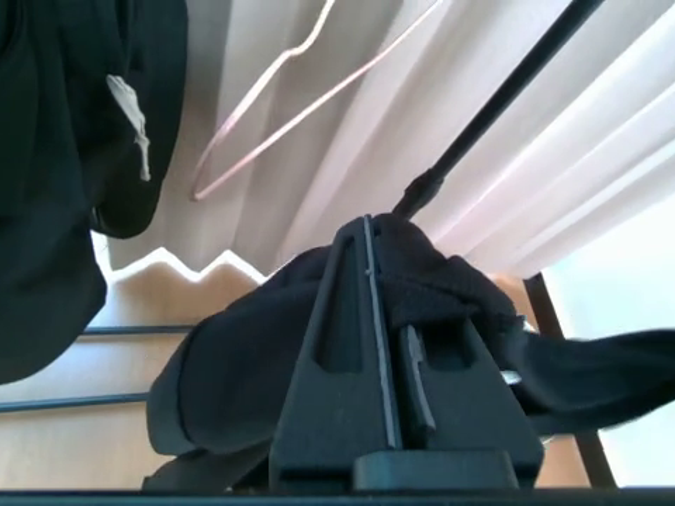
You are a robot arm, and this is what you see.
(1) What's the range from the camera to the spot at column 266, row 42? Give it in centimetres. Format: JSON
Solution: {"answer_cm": 67.0}
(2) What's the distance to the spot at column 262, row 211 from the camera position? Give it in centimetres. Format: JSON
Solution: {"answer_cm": 107.7}
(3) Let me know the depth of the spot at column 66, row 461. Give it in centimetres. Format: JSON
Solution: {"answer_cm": 97.7}
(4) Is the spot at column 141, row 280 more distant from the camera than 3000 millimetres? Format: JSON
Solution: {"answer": false}
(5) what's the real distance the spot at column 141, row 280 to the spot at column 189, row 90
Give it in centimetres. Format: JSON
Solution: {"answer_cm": 67.4}
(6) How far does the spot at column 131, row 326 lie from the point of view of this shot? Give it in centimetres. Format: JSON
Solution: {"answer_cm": 115.8}
